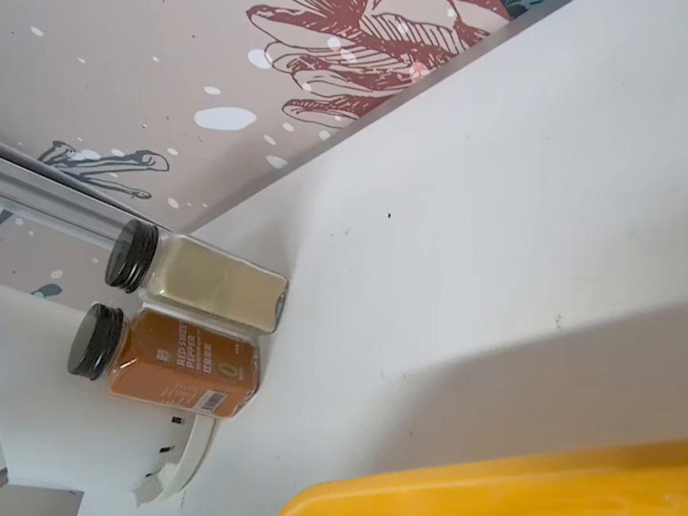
- point column 580, row 106 or point column 287, row 111 nearer to camera
= point column 580, row 106
- When you look at this photo, can you tell me which of the two, point column 509, row 224 or point column 293, row 450, is positioned farther away from the camera that took it?
= point column 293, row 450
- how far is it point column 293, row 450 to point column 580, row 106
Use millimeters.
= 242
- Which is further off, point column 97, row 99 or point column 385, row 426?
= point column 97, row 99
- How far back from the lens is point column 113, row 377, in millimeters?
= 358
